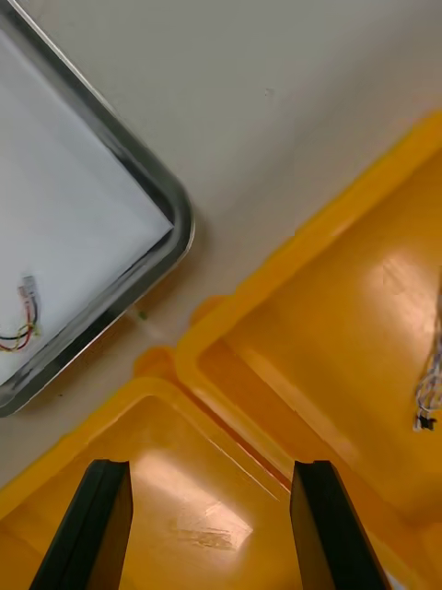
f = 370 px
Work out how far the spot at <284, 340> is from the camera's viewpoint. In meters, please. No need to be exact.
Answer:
Roughly 0.30 m.
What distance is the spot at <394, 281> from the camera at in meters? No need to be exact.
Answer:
Roughly 0.28 m.
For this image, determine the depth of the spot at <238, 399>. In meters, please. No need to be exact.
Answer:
Roughly 0.26 m.
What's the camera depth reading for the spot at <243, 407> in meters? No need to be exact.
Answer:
Roughly 0.25 m.
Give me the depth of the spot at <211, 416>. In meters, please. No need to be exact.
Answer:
Roughly 0.25 m.
